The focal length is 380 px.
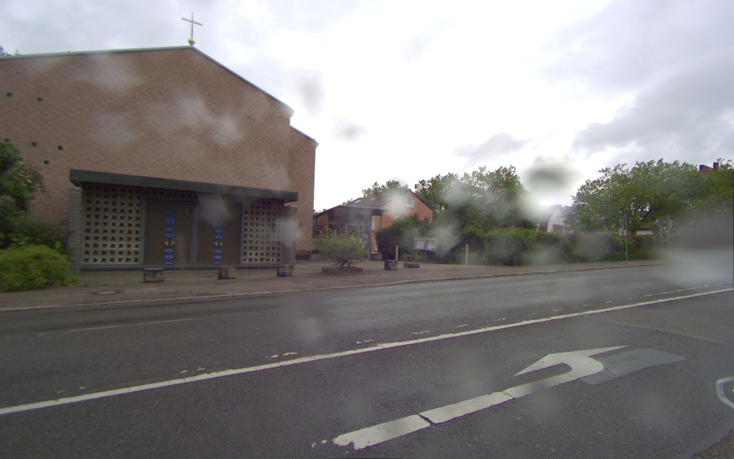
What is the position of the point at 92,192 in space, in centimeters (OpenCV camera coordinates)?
(-1205, -164, 1635)

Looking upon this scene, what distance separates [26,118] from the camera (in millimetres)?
17882

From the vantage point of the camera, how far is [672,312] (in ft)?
23.8

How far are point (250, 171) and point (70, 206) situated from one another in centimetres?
1004

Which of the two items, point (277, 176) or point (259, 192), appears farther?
point (277, 176)

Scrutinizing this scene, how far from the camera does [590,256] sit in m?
25.6

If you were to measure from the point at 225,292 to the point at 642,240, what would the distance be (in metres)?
32.1

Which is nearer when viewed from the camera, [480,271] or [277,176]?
[480,271]

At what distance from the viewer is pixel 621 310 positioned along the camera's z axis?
7.23m

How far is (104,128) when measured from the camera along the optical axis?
767 inches

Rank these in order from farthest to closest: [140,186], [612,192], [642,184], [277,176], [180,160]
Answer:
1. [612,192]
2. [642,184]
3. [277,176]
4. [180,160]
5. [140,186]

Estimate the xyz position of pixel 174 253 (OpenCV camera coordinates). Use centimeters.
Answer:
(-941, 96, 1819)

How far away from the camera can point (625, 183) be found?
156 feet

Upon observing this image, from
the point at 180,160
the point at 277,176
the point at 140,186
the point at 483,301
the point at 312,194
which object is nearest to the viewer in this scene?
the point at 483,301

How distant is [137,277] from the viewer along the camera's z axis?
12691mm

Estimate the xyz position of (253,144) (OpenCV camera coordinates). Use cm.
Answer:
(-734, -534, 2371)

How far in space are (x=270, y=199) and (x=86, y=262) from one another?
28.0 ft

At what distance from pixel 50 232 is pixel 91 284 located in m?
6.19

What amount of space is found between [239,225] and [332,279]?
856cm

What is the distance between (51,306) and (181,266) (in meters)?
9.14

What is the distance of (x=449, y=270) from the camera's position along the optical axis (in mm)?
16434

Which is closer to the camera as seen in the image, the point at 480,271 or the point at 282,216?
the point at 480,271

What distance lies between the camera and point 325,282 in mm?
12790
